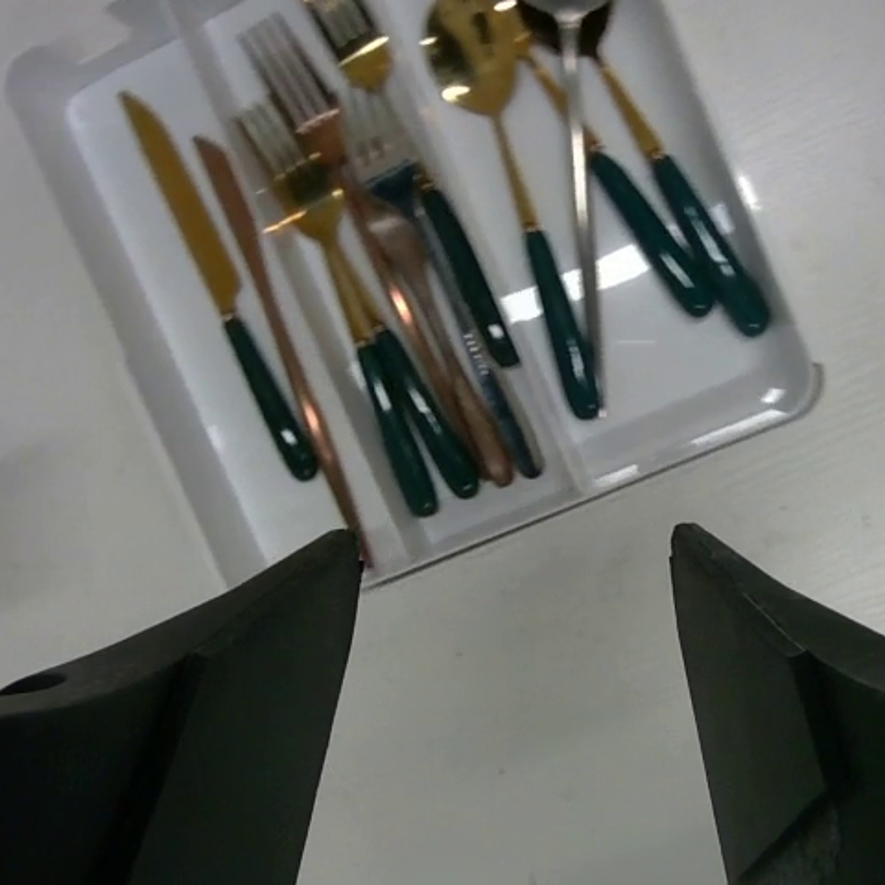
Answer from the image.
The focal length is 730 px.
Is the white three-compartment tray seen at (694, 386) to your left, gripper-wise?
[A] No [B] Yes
[A]
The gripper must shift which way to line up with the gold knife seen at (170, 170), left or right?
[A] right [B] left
[B]
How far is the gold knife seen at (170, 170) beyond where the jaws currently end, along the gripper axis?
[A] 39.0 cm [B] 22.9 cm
[B]
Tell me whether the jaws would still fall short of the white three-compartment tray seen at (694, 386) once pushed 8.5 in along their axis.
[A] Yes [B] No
[B]
